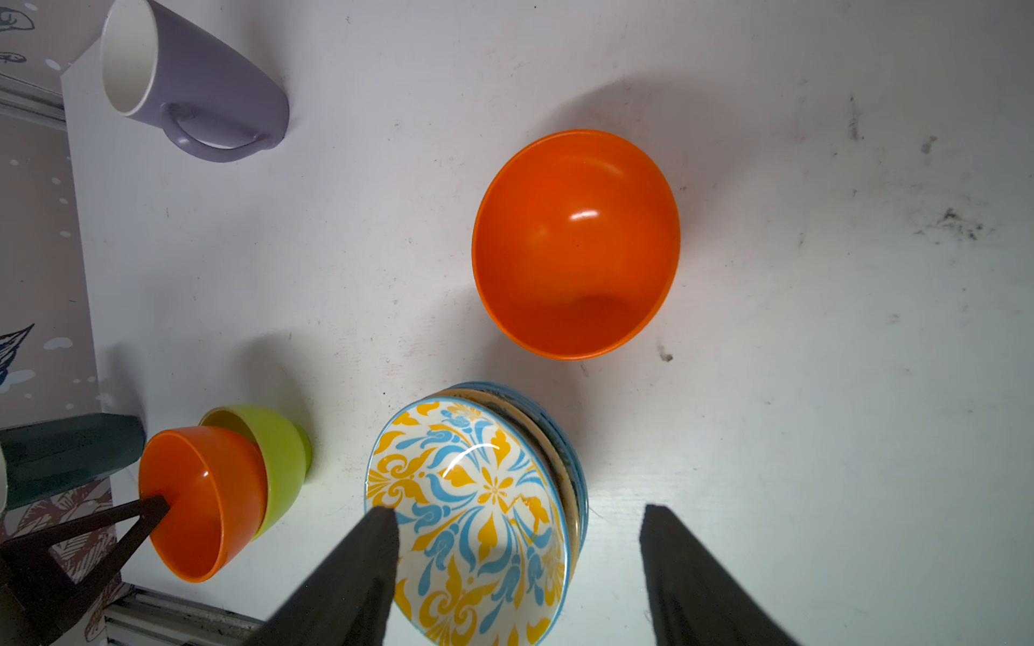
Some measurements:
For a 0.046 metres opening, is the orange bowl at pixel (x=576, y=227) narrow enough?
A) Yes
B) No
B
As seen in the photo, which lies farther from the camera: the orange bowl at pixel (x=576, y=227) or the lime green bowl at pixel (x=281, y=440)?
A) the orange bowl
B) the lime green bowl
B
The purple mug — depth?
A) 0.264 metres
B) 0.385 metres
A
